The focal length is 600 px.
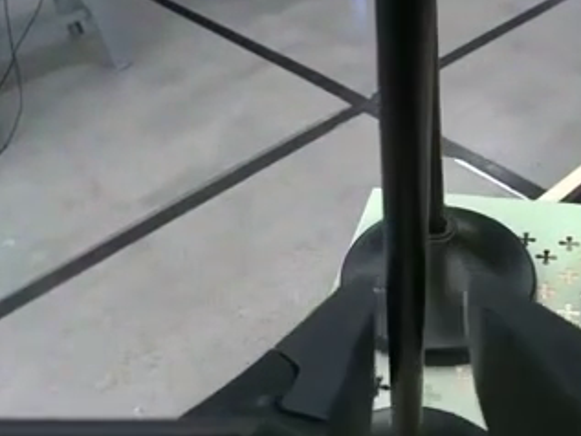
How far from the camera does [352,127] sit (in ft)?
6.86

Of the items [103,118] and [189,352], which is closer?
[189,352]

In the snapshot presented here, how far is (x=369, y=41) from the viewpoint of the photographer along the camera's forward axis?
2575 millimetres

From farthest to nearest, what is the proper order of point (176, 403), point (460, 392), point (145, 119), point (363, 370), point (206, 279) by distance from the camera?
point (145, 119) → point (206, 279) → point (176, 403) → point (460, 392) → point (363, 370)

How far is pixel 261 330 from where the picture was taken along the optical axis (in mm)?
1495

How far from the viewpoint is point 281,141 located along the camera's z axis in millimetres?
2092

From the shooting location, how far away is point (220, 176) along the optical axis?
2.00 metres

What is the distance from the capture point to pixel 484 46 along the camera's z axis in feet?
7.66

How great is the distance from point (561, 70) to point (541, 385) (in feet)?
7.64

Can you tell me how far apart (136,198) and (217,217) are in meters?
0.32

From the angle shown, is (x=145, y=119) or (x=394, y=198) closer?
(x=394, y=198)

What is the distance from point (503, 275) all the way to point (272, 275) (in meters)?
1.44

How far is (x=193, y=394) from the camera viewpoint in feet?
4.57

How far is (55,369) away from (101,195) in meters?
0.68

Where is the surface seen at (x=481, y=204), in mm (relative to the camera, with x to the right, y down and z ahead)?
(78, -6, 234)

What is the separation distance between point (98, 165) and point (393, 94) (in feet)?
7.29

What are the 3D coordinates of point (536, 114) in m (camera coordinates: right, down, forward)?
(0.838, -0.354, 1.926)

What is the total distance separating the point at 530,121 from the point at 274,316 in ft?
3.57

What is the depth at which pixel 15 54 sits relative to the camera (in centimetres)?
299.8

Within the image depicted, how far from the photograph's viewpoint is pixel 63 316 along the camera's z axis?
166.6 centimetres

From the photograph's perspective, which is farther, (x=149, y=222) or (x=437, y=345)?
(x=149, y=222)

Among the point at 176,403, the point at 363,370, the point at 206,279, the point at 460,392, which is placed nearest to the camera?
the point at 363,370

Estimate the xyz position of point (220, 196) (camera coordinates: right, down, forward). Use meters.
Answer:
(-0.212, -0.068, 1.928)
